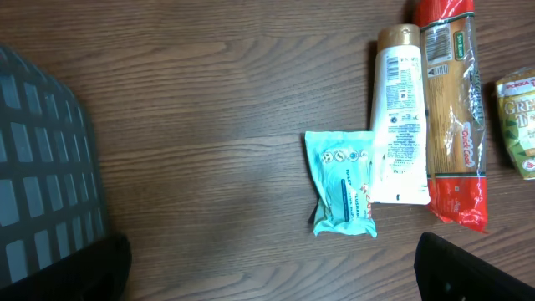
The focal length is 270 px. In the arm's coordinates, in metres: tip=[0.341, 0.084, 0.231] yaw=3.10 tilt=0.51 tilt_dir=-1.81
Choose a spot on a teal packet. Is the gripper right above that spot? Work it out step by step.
Teal packet: pixel (343, 182)
Where the gripper would land: (246, 187)
Offset right in the picture ≈ 0.112 m
Offset up in the picture ≈ 0.008 m
Picture right, in the arm's axes = (cos(yaw), sin(yaw)) = (cos(3.10), sin(3.10)) = (-0.999, 0.042)
Picture up, in the arm's axes = (-sin(yaw), cos(yaw)) = (-0.042, -0.999)
Move = offset right · picture right + offset up · picture up = 0.112 · (-0.999, 0.042) + 0.008 · (-0.042, -0.999) = (-0.112, -0.003) m
Goal = tip + move = (0.341, 0.084) + (-0.112, -0.003) = (0.229, 0.081) m
Distance to move = √((-0.112)² + (-0.003)²) = 0.112 m
Lined up (within 0.02 m)? 0.112 ≥ 0.02, so no
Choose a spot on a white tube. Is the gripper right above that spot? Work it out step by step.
White tube: pixel (398, 117)
Where the gripper would land: (246, 187)
Offset right in the picture ≈ 0.177 m
Offset up in the picture ≈ 0.085 m
Picture right, in the arm's axes = (cos(yaw), sin(yaw)) = (cos(3.10), sin(3.10)) = (-0.999, 0.042)
Picture up, in the arm's axes = (-sin(yaw), cos(yaw)) = (-0.042, -0.999)
Move = offset right · picture right + offset up · picture up = 0.177 · (-0.999, 0.042) + 0.085 · (-0.042, -0.999) = (-0.180, -0.077) m
Goal = tip + move = (0.341, 0.084) + (-0.180, -0.077) = (0.161, 0.007) m
Distance to move = √((-0.180)² + (-0.077)²) = 0.196 m
Lined up (within 0.02 m)? 0.196 ≥ 0.02, so no
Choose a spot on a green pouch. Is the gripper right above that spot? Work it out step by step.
Green pouch: pixel (520, 113)
Where the gripper would land: (246, 187)
Offset right in the picture ≈ 0.342 m
Offset up in the picture ≈ 0.096 m
Picture right, in the arm's axes = (cos(yaw), sin(yaw)) = (cos(3.10), sin(3.10)) = (-0.999, 0.042)
Picture up, in the arm's axes = (-sin(yaw), cos(yaw)) = (-0.042, -0.999)
Move = offset right · picture right + offset up · picture up = 0.342 · (-0.999, 0.042) + 0.096 · (-0.042, -0.999) = (-0.346, -0.082) m
Goal = tip + move = (0.341, 0.084) + (-0.346, -0.082) = (-0.005, 0.002) m
Distance to move = √((-0.346)² + (-0.082)²) = 0.356 m
Lined up (within 0.02 m)? 0.356 ≥ 0.02, so no
